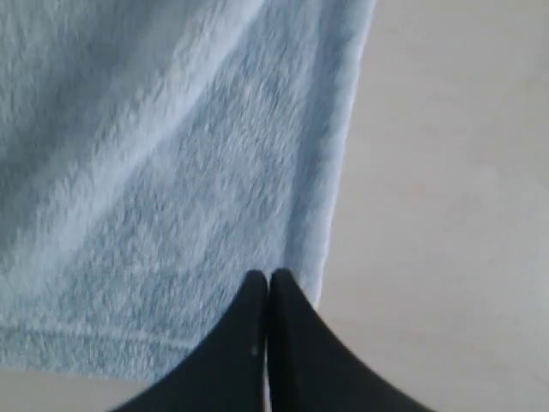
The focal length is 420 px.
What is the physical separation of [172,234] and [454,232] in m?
0.137

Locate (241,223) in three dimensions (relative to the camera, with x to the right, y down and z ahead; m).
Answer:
(-0.015, 0.016, 0.196)

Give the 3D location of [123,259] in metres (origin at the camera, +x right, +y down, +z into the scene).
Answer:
(-0.068, 0.032, 0.192)

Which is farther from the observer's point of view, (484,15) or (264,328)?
(484,15)

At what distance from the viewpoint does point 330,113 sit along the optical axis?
0.639 feet

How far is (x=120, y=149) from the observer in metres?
0.179

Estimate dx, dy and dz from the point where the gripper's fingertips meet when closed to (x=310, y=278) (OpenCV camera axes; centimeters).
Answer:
(1.9, 1.1, 8.4)

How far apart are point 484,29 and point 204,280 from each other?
0.575 ft

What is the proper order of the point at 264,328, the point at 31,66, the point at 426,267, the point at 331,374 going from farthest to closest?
the point at 426,267, the point at 31,66, the point at 264,328, the point at 331,374

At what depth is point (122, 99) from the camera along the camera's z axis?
6.96 inches

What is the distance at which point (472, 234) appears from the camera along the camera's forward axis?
21.3 cm

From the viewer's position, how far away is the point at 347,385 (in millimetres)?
66

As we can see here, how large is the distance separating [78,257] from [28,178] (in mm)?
39

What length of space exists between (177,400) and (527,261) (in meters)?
0.214

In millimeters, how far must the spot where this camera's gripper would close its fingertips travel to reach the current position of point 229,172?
83

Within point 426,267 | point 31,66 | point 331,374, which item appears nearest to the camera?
point 331,374

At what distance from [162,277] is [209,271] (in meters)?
0.022

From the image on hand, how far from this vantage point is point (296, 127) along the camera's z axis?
192mm

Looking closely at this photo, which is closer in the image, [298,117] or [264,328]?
[264,328]

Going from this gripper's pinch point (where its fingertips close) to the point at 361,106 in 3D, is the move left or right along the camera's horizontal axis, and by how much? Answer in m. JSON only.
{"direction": "right", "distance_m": 0.042}

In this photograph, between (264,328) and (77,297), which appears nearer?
(264,328)

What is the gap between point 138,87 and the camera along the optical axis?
177mm

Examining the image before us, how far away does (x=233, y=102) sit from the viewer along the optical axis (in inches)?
7.36

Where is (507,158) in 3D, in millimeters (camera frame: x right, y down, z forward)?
(115, -15, 209)

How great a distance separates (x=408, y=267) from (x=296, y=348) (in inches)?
5.80

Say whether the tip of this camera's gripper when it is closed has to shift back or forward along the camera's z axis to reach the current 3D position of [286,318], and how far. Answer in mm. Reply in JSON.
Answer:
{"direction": "back", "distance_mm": 30}

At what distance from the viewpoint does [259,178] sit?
19.4 centimetres
